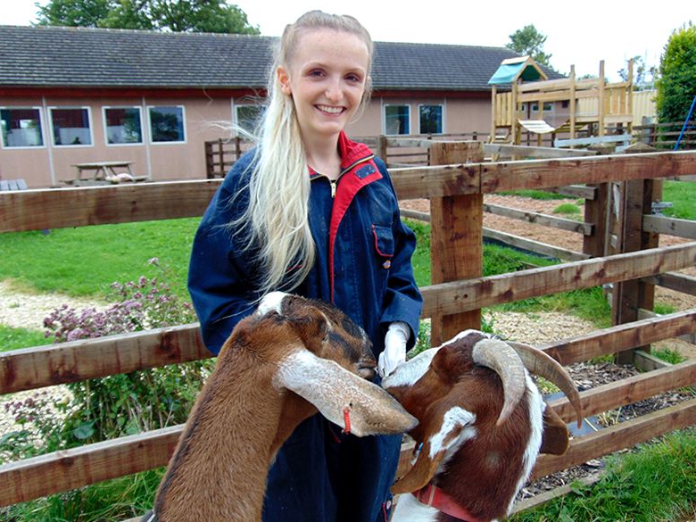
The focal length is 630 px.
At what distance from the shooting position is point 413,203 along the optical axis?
14.4 metres

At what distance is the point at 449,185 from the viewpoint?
320 cm

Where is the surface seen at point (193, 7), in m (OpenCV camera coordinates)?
(-11.35, -18.58, 46.54)

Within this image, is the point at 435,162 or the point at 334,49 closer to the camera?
the point at 334,49

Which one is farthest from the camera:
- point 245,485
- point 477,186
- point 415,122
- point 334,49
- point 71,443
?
point 415,122

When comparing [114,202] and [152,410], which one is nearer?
[114,202]

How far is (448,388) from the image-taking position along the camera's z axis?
2308 mm

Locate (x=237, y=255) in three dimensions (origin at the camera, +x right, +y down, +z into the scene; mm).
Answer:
(-386, -19, 2221)

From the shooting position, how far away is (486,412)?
7.13 feet

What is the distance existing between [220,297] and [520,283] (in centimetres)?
196

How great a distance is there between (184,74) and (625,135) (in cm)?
1476

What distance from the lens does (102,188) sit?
2500 mm

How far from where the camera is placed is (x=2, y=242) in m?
11.9

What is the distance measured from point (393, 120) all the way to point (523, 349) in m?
24.3

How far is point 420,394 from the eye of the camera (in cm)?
234

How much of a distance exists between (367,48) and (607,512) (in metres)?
2.98

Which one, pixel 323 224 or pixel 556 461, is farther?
pixel 556 461

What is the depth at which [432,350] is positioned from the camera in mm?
2482

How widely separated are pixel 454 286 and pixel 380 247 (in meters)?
1.09

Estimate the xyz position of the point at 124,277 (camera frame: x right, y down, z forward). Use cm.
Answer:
(-306, 23, 870)

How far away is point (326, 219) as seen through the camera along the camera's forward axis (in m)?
2.29

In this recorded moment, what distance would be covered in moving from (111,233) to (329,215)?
11017 millimetres

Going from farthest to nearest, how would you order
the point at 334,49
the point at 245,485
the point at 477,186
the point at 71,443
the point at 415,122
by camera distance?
the point at 415,122 > the point at 71,443 > the point at 477,186 > the point at 334,49 > the point at 245,485
